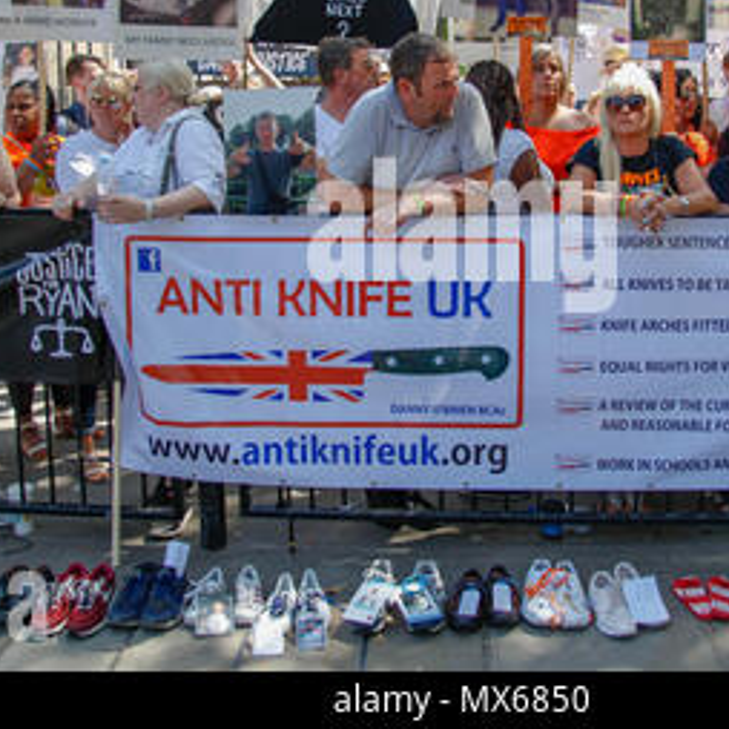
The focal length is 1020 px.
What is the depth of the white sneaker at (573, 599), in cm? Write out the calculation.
Opposite edges: (570, 559), (576, 630)
Physical size parallel to the image plane ≈ 27.0 cm
Size in the image = √((576 − 570)² + (630 − 559)²) = 71 px
Distance = focal length × physical size ÷ size in the image = 1020 × 27.0 ÷ 71 = 387.9 cm
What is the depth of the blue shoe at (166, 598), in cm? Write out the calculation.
Opposite edges: (168, 566), (157, 631)
Physical size parallel to the image plane ≈ 24.8 cm
Size in the image = √((168 − 157)² + (631 − 566)²) = 66 px
Distance = focal length × physical size ÷ size in the image = 1020 × 24.8 ÷ 66 = 383.3 cm
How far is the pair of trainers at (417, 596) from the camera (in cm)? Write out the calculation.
Opposite edges: (420, 559), (420, 634)
Physical size parallel to the image plane ≈ 27.9 cm
Size in the image = 634 − 559 = 75 px
Distance = focal length × physical size ÷ size in the image = 1020 × 27.9 ÷ 75 = 379.4 cm
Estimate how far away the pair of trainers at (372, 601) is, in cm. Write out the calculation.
Opposite edges: (391, 561), (354, 630)
Physical size parallel to the image plane ≈ 29.5 cm
Size in the image = √((391 − 354)² + (630 − 561)²) = 78 px
Distance = focal length × physical size ÷ size in the image = 1020 × 29.5 ÷ 78 = 385.8 cm
